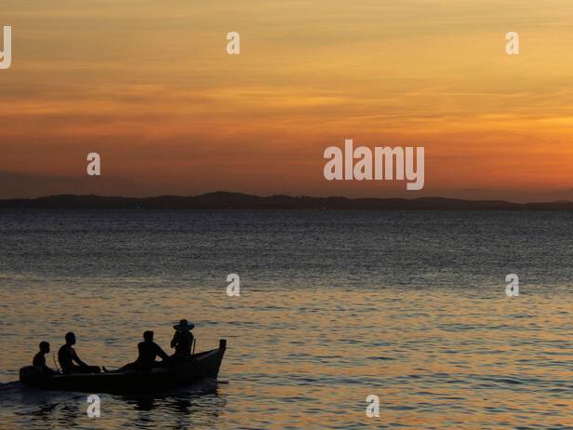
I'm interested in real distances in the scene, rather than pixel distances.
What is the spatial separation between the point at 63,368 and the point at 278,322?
2314cm

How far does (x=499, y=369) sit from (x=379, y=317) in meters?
18.6

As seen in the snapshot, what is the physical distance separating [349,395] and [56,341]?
19.8m

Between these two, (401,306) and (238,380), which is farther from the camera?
(401,306)

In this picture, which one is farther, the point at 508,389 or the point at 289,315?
the point at 289,315

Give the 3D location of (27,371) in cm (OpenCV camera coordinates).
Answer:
(-785, 478, 3190)

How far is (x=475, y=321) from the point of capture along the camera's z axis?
180ft

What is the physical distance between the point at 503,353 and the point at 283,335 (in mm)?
11259

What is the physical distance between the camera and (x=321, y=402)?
31200 millimetres

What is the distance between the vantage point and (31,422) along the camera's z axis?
28.7 meters

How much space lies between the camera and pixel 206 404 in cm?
3152

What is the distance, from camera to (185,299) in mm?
70067

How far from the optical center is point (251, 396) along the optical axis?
3275cm

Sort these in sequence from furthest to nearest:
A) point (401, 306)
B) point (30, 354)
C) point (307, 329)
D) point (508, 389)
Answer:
1. point (401, 306)
2. point (307, 329)
3. point (30, 354)
4. point (508, 389)

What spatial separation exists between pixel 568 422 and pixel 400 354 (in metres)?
14.6

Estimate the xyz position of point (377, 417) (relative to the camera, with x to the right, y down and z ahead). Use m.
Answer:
(2.58, 5.75, 28.86)

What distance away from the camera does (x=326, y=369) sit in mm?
37734

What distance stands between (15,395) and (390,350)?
1692cm

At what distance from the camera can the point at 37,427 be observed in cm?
2796

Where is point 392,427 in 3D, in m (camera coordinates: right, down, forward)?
(2.86, 5.75, 27.47)

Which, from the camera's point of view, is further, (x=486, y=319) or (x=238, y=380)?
(x=486, y=319)

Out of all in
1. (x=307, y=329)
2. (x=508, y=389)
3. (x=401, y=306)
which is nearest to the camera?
(x=508, y=389)

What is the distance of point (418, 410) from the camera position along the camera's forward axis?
30.0 m
